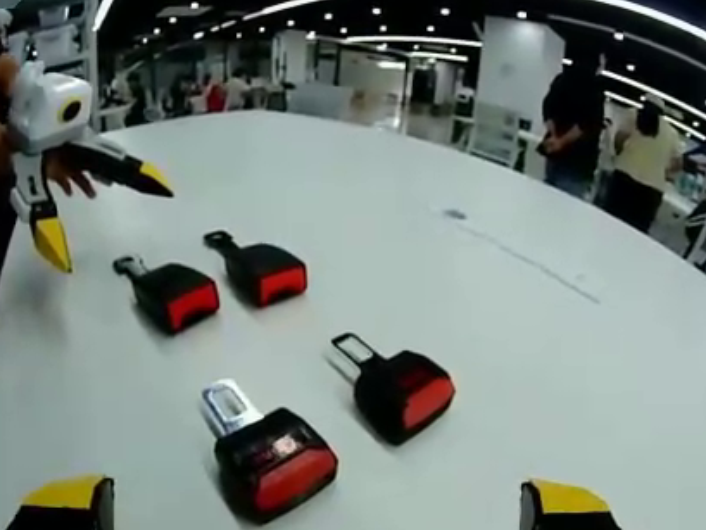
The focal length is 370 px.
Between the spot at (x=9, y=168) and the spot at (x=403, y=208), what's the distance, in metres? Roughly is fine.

The distance separating the spot at (x=9, y=168) and the spot at (x=403, y=208) is roughly 0.51 m.

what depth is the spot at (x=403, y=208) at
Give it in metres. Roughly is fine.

The spot at (x=403, y=208) has a depth from the camera of 0.55 m.

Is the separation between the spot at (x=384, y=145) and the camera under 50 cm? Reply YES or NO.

NO

